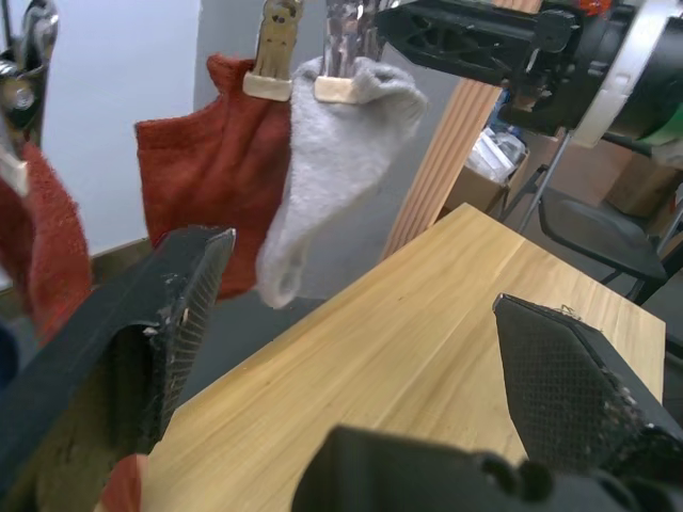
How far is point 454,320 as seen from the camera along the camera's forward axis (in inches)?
15.89

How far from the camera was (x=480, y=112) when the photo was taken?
1.414ft

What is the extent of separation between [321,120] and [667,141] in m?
0.149

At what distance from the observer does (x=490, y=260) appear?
1.578 feet

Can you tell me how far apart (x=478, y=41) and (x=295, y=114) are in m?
0.083

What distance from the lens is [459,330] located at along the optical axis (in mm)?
394

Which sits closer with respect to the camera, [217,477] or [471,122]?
[217,477]

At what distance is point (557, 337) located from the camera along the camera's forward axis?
8.0 centimetres

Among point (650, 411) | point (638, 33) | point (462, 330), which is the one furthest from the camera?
point (462, 330)

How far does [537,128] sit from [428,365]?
0.227 metres

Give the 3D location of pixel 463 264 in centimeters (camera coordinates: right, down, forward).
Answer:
(14.0, 1.0, 47.4)

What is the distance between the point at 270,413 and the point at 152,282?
0.269m

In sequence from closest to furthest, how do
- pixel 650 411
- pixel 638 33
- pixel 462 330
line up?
1. pixel 650 411
2. pixel 638 33
3. pixel 462 330

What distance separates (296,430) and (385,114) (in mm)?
229

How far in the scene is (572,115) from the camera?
18.0 centimetres

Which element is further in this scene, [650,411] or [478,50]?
[478,50]

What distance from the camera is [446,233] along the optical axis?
0.519 metres

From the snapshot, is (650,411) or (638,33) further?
(638,33)

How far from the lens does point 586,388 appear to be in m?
0.070

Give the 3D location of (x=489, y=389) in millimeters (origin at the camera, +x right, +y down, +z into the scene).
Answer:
(123, 111, 344)

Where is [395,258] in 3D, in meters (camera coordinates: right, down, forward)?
(0.062, 0.004, 0.471)

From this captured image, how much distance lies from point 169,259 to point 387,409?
286 millimetres

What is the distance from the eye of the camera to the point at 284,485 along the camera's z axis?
27.1cm
